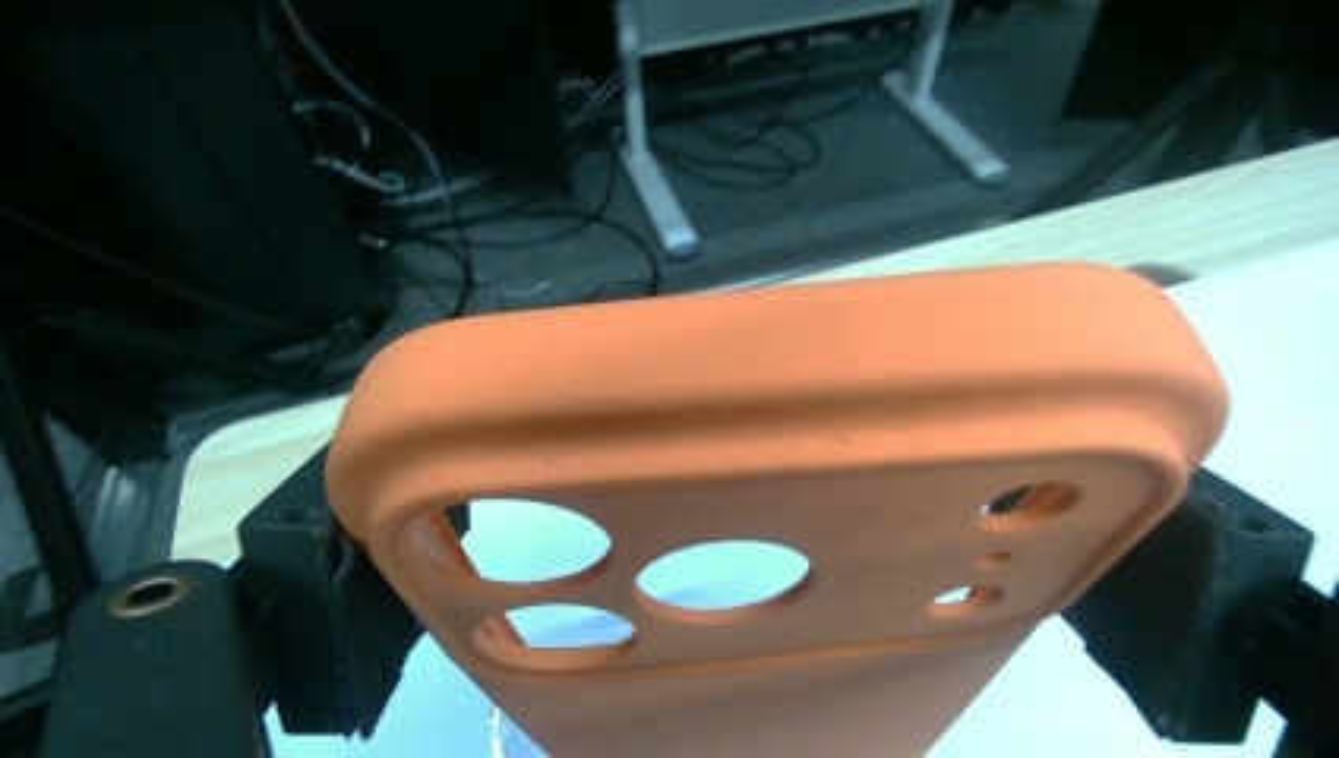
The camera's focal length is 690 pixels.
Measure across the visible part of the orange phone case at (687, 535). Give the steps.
Physical span ≈ 7.4 cm
Edges: (378, 563), (1186, 491)
Apparent span = sqrt((1186 - 378)^2 + (563 - 491)^2) = 811 px
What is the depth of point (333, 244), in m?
1.169
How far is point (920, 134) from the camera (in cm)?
165.6
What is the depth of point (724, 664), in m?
0.086
